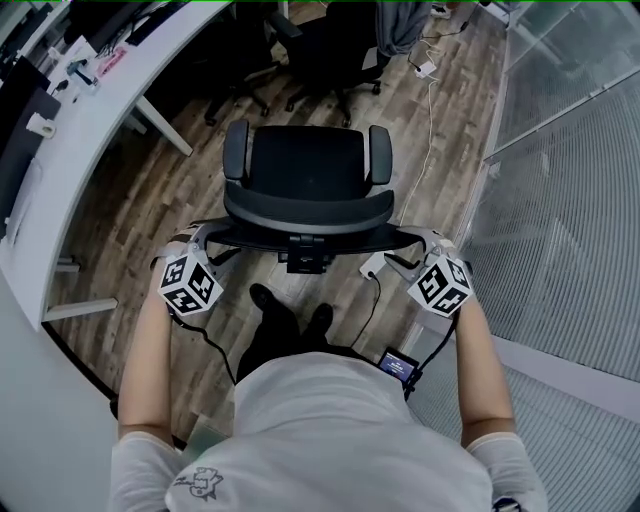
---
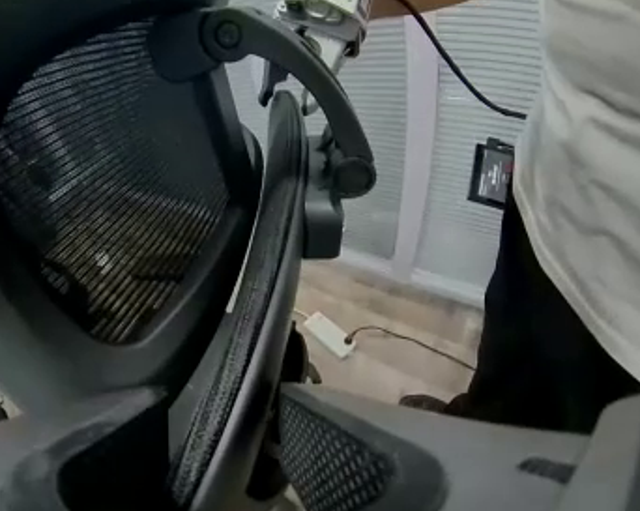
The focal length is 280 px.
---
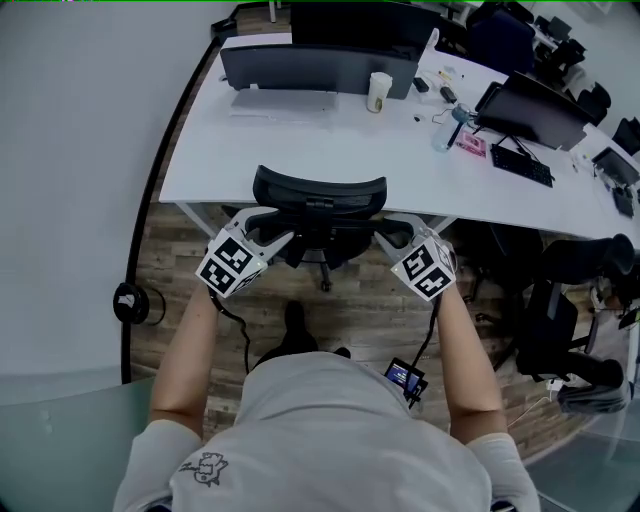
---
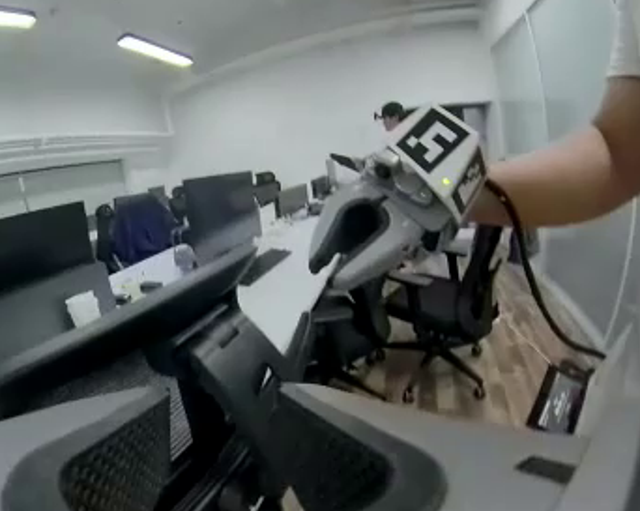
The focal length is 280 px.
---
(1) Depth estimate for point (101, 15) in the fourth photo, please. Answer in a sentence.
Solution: That's 1.997 meters.
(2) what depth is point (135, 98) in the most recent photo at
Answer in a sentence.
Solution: The depth is 3.569 meters.
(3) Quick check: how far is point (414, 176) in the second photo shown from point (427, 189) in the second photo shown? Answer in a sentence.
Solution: I'd say 0.073 meters.
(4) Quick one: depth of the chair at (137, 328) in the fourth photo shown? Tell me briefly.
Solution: Roughly 0.135 meters.
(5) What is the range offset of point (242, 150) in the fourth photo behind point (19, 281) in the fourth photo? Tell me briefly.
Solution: Approximately 3.835 meters.
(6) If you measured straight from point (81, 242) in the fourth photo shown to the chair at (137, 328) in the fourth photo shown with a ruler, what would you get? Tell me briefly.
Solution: About 1.051 meters, straight-line.
